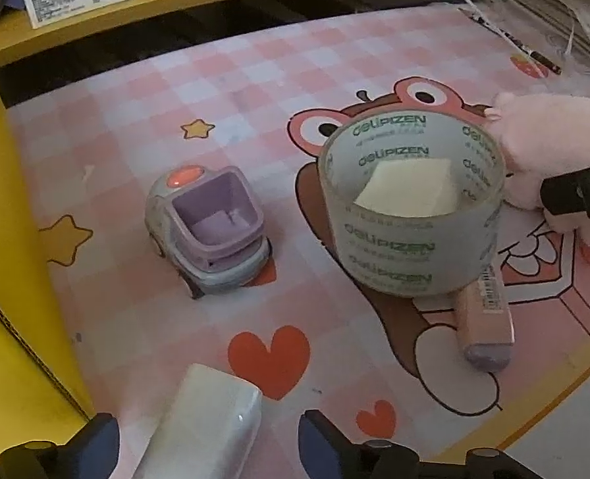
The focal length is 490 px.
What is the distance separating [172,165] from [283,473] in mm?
180

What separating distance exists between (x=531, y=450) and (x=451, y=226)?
0.102 metres

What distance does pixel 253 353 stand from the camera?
20.1cm

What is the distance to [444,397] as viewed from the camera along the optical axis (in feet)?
0.635

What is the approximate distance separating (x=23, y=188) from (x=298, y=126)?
0.166 m

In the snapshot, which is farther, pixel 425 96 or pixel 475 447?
pixel 425 96

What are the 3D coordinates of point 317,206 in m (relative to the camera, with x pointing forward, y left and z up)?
(0.258, -0.012, 0.017)

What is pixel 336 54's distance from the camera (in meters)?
0.367

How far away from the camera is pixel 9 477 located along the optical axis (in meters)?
0.072

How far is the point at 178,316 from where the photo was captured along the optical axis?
21.0cm

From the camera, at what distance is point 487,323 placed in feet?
0.659

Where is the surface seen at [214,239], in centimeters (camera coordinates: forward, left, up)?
(20.4, 3.4, 0.0)

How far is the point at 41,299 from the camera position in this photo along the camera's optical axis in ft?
0.550

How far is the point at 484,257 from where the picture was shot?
206 mm

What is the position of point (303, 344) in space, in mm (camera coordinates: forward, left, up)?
(206, -4, -44)

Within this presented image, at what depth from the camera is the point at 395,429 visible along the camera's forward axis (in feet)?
0.602

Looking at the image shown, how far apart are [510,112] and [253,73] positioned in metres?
0.182

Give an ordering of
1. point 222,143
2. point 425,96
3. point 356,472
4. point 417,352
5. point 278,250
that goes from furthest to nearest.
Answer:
point 425,96 → point 222,143 → point 278,250 → point 417,352 → point 356,472

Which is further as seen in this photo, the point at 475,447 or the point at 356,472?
the point at 475,447

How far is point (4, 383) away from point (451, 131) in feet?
0.699

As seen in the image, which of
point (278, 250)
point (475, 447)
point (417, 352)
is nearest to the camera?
point (475, 447)

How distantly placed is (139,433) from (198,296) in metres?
0.066
